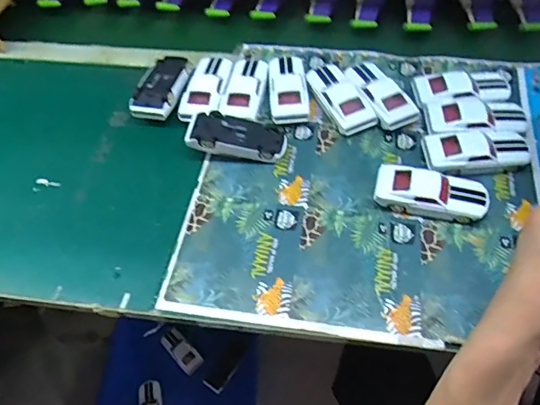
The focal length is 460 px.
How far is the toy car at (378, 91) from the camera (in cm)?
65.2
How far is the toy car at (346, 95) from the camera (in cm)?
65.4
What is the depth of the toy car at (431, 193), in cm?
55.0
